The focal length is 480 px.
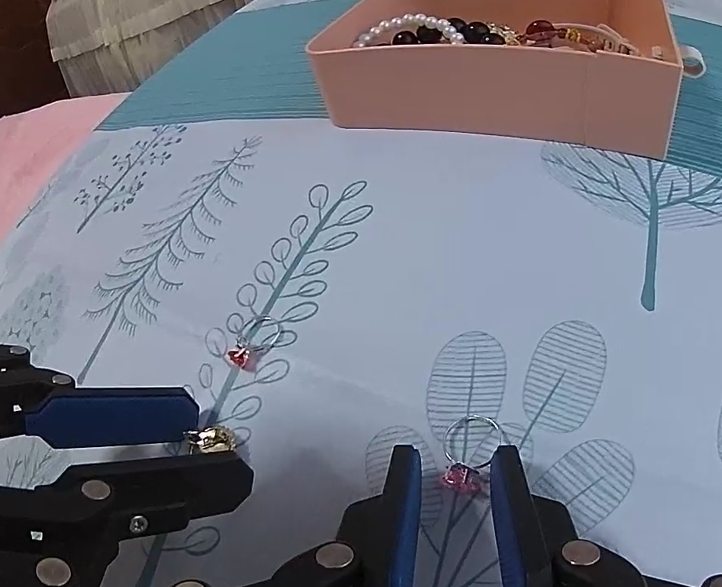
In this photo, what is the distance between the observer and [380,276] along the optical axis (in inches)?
7.55

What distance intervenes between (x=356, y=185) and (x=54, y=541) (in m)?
0.195

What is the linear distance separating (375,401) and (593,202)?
12.5cm

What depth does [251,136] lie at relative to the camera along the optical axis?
11.50 inches

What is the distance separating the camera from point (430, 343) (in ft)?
0.547

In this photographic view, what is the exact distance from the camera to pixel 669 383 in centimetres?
13.1

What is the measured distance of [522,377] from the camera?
14.9 cm

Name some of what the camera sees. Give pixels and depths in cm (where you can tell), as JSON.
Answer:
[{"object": "pink-stone ring", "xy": [468, 451]}, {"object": "tablecloth", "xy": [588, 247], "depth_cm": 17.4}]

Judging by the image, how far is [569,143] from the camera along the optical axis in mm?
218

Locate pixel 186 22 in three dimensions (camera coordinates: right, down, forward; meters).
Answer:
(-0.691, -1.013, 1.525)

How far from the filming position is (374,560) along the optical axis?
76mm

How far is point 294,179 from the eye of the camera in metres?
0.249

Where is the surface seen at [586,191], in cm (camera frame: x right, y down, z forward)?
(9.7, -4.7, 19.3)

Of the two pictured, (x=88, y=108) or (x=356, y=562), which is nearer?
(x=356, y=562)

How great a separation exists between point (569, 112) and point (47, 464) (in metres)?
0.298

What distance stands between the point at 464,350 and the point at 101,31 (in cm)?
248.4

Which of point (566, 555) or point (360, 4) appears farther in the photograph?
point (360, 4)

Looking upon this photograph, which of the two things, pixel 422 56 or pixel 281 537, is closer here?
pixel 281 537
